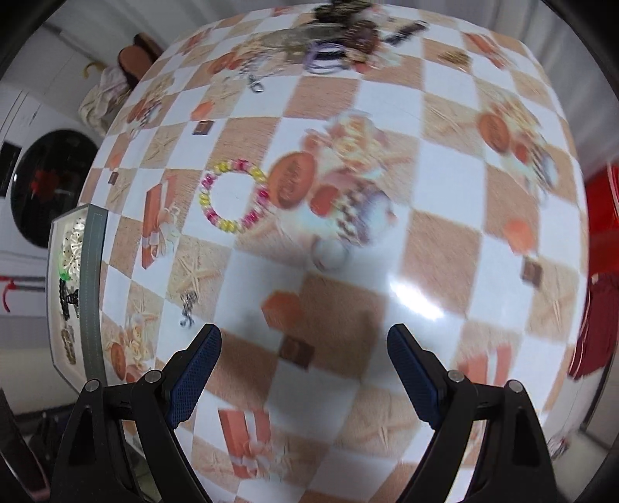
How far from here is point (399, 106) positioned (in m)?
0.170

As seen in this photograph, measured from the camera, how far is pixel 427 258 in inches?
6.06

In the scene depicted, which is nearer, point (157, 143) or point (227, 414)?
point (227, 414)

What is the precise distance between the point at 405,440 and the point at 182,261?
0.251 m

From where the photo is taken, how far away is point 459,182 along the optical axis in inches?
5.98

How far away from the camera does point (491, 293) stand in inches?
5.41

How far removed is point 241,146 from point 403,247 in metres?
0.169

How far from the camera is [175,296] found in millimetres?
201

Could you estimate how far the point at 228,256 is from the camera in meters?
0.191

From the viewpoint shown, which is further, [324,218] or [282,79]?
[282,79]

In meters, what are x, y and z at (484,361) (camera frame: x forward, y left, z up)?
(0.132, -0.139, -0.075)

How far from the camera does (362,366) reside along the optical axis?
0.157 meters

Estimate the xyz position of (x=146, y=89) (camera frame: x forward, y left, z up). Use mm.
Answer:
(276, 290, 321)

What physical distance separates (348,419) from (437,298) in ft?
0.371

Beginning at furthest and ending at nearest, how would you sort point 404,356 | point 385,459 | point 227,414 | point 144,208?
1. point 144,208
2. point 227,414
3. point 385,459
4. point 404,356

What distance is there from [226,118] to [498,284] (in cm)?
30.0

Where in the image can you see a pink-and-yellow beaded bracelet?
(234,195)

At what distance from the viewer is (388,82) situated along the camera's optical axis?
0.175 meters
